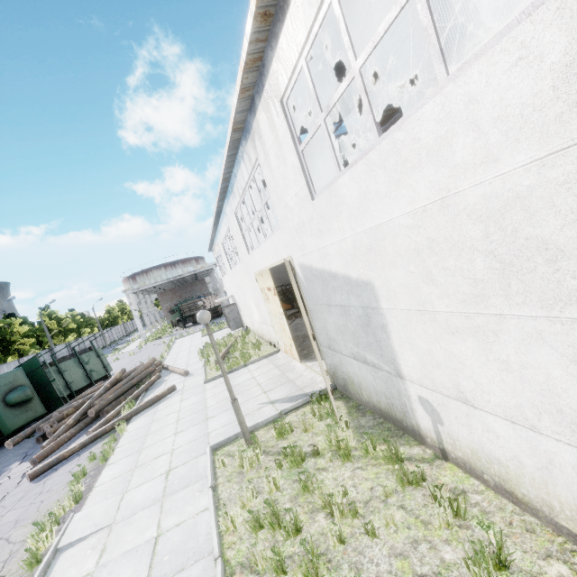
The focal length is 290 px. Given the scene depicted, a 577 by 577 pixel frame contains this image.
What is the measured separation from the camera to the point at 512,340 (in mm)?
2965

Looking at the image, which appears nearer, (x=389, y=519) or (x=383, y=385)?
(x=389, y=519)

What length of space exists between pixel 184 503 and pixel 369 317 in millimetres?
5173

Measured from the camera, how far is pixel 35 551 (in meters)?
5.37

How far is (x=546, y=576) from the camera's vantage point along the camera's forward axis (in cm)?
290

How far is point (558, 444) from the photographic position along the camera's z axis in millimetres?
2883

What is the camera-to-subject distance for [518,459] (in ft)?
11.1

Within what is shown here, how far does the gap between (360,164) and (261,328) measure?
1380 cm

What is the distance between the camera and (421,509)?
4.01 m

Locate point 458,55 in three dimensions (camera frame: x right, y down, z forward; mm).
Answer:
(5868, -8047, 9961)

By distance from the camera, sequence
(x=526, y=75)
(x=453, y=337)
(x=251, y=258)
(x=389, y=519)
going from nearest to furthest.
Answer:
(x=526, y=75) → (x=453, y=337) → (x=389, y=519) → (x=251, y=258)

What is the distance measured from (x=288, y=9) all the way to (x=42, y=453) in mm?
14748

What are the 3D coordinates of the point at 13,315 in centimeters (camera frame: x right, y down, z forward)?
(-2574, 258, 2705)

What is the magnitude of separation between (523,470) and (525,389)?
1.15m

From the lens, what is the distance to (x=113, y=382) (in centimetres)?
1498

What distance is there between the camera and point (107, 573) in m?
4.64

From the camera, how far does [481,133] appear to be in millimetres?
2586

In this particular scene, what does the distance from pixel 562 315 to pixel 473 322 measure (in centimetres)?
89

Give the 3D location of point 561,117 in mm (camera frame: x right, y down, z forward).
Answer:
(1955, -1225, 2068)

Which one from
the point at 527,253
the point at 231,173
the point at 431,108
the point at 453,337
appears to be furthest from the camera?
the point at 231,173

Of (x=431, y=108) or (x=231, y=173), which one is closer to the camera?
(x=431, y=108)

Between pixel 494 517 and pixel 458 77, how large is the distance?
4976mm

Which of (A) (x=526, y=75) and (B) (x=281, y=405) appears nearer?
(A) (x=526, y=75)
